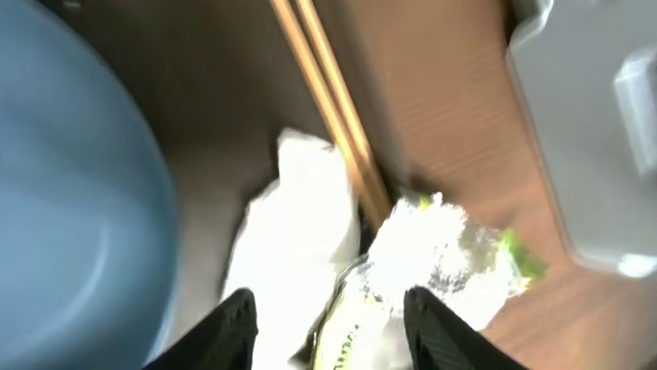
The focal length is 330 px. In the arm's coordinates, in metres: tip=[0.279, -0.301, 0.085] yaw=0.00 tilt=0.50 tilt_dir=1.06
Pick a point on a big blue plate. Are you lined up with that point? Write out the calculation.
Big blue plate: pixel (72, 207)
Spot straight below the gripper: (290, 249)
Offset right in the picture ≈ -0.102 m
Offset up in the picture ≈ 0.021 m
Picture right, in the arm's axes = (cos(yaw), sin(yaw)) = (cos(0.00), sin(0.00)) = (1.000, 0.000)
Picture up, in the arm's axes = (-sin(yaw), cos(yaw)) = (0.000, 1.000)
Move = offset right * picture right + offset up * picture up = -0.102 * (1.000, 0.000) + 0.021 * (0.000, 1.000) = (-0.102, 0.021) m
Goal = tip + move = (0.279, -0.301) + (-0.102, 0.021) = (0.177, -0.280) m
Distance to move = sqrt((-0.102)^2 + 0.021^2) = 0.104 m
Lined up (within 0.02 m)? 0.104 >= 0.02, so no
